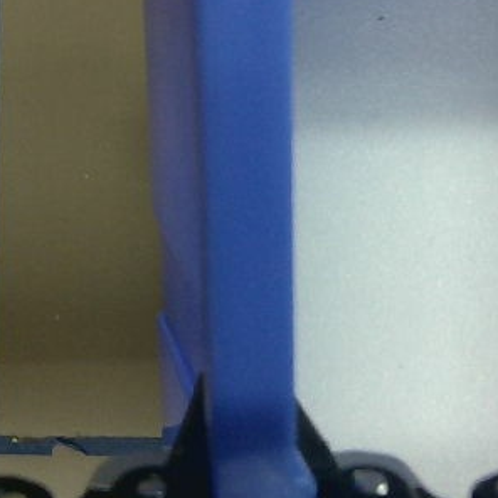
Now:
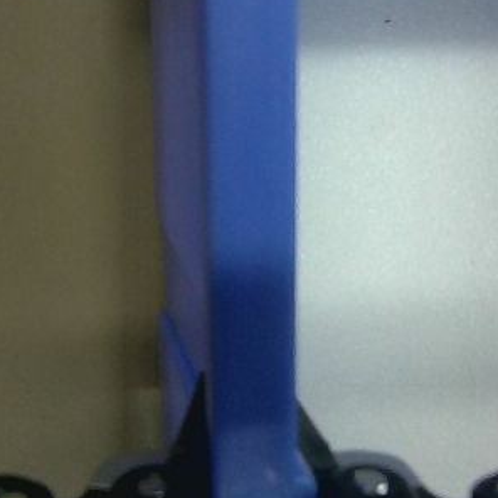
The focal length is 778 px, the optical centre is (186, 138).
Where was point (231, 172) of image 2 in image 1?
moved
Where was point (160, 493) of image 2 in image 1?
on the gripper
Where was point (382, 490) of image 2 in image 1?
on the gripper
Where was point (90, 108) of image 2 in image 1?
out of view
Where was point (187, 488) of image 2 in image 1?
on the gripper
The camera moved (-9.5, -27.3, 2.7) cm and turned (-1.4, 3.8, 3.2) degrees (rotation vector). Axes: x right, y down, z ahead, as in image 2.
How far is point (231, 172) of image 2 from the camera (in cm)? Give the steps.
Same point in image 1: it moved, so can't triangulate
Depth by eye ≈ 9.8 cm
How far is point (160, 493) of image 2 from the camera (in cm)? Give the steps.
Same point in image 1: it moves with the camera, so can't triangulate
Depth by eye ≈ 10.8 cm
